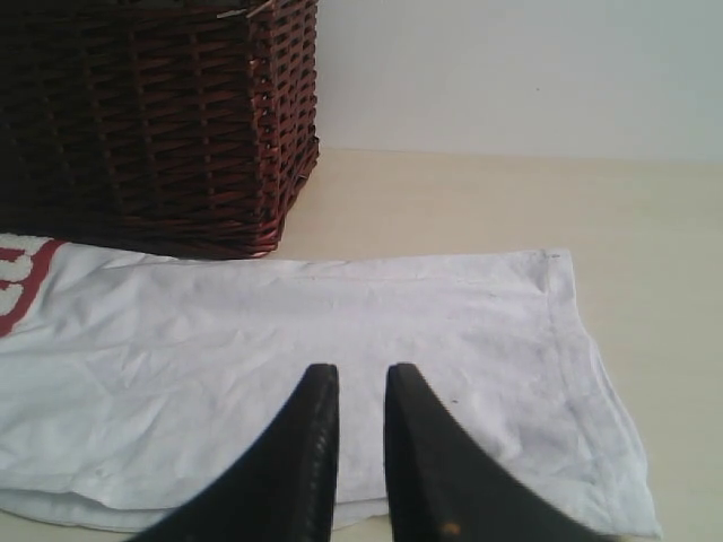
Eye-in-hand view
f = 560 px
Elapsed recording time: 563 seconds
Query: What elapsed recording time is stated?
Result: 563 seconds
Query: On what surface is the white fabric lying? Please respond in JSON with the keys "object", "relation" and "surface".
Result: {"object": "white fabric", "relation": "on", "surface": "light-coloured tabletop"}
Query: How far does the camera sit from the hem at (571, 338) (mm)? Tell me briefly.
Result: Close to 389 millimeters.
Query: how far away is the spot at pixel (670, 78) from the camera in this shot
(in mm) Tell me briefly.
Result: Close to 578 millimeters.
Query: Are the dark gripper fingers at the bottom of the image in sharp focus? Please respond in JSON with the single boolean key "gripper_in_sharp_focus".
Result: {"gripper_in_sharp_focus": false}
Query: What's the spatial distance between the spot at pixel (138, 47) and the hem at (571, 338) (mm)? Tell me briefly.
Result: Straight line: 358 millimeters.
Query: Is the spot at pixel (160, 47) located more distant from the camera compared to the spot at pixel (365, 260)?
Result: No.
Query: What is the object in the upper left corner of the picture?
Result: A dark brown wicker basket
